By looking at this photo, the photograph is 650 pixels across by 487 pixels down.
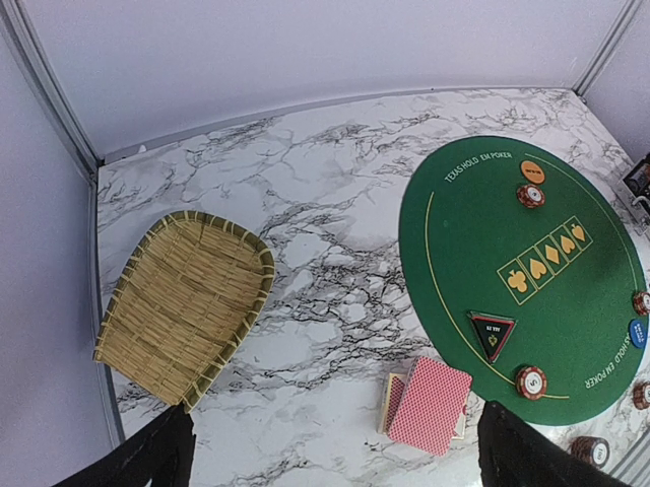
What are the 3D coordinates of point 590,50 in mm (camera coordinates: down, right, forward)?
(-527, 683, 616)

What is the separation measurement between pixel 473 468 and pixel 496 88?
71.5cm

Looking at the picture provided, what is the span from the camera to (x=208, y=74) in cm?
42.9

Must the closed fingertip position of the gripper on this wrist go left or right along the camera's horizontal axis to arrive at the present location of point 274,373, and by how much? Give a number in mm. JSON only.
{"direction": "left", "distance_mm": 61}

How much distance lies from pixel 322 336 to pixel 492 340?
0.204 metres

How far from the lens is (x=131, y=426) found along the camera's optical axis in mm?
297

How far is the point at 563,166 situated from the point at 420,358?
494mm

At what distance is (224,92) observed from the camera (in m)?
0.469

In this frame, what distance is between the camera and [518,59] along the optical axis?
0.598m

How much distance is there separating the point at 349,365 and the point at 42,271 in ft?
1.176

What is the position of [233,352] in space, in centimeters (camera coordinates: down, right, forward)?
(10.0, -9.6, 31.5)

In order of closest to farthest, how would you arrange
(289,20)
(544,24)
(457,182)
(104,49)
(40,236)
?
(40,236)
(104,49)
(289,20)
(457,182)
(544,24)

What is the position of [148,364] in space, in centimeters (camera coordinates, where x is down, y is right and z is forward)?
(12.0, -19.1, 31.1)

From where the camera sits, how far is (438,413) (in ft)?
0.988

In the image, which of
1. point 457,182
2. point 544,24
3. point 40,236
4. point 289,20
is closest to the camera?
point 40,236

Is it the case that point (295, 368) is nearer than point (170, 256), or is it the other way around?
point (295, 368)

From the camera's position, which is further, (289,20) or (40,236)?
(289,20)

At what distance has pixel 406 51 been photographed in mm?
513

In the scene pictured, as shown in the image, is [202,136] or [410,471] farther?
[202,136]

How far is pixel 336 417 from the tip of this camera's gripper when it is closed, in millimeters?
262

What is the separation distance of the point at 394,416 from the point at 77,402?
13.59 inches

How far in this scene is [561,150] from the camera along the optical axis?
569 mm

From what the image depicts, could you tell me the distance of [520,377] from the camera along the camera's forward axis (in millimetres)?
343

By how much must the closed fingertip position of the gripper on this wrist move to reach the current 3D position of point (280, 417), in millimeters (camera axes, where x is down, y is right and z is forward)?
(119, -53, 229)

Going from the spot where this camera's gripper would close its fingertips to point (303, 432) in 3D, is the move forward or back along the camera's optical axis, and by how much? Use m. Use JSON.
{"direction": "forward", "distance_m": 0.223}

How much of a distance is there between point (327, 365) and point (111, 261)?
0.302m

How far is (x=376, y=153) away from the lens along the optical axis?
0.498 meters
